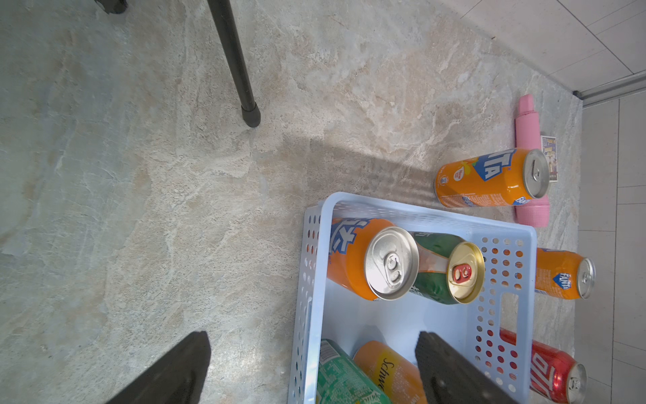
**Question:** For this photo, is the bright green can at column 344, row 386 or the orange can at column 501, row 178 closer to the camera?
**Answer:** bright green can

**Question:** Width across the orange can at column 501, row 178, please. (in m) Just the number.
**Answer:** 0.061

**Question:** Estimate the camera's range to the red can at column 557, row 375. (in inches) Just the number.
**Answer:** 11.8

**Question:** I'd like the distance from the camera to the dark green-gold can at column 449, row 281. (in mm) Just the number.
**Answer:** 202

